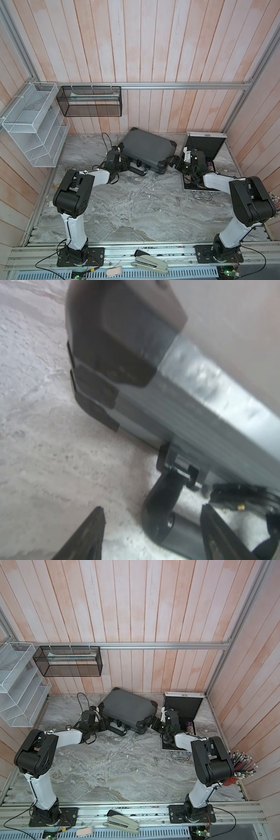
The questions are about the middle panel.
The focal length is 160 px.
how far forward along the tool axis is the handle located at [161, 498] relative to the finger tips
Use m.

0.015m.

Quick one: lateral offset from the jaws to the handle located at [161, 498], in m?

0.006m to the right.

